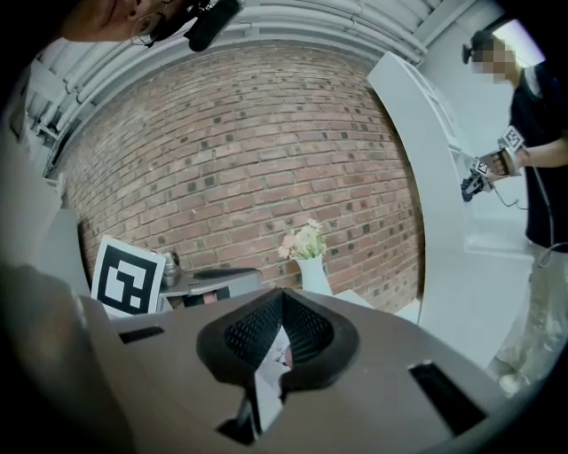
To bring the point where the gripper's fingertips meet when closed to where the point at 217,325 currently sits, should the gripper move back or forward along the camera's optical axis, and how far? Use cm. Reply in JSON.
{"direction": "back", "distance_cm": 5.3}

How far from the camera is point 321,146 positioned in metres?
0.542

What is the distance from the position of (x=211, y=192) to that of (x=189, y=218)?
0.138 meters

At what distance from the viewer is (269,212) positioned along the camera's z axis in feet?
1.688

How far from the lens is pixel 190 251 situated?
1.537 ft

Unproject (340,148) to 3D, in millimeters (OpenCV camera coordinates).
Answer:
(260, -366, 555)

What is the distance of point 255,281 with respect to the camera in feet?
0.504

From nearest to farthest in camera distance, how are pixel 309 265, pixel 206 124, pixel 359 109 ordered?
pixel 309 265
pixel 206 124
pixel 359 109

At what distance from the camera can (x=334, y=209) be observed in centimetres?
54.9

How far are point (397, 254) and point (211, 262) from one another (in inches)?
36.12

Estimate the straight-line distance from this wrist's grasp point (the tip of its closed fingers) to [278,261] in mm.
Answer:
421

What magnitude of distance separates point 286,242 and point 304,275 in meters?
0.117

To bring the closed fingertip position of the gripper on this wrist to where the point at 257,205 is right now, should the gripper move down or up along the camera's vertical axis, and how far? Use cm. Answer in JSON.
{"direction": "up", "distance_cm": 13.3}

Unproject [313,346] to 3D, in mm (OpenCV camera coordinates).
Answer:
(18, 75, 66)

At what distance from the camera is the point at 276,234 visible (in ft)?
1.695

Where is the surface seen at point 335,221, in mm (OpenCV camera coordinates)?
(216, -19, 550)

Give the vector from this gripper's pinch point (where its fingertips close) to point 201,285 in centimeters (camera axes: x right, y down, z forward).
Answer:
(-7.9, 0.9, 1.0)

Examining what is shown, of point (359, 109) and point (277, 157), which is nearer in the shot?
point (277, 157)

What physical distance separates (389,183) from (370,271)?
47.2cm

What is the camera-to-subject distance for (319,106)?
0.542m

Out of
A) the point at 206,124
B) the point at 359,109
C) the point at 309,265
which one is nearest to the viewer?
the point at 309,265

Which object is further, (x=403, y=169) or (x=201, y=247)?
(x=403, y=169)

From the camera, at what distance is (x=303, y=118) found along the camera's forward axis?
530 mm

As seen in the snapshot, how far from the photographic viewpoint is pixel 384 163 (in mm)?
592

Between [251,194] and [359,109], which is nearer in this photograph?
[251,194]

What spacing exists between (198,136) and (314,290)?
30.01 inches

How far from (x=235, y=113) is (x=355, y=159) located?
60.4 cm
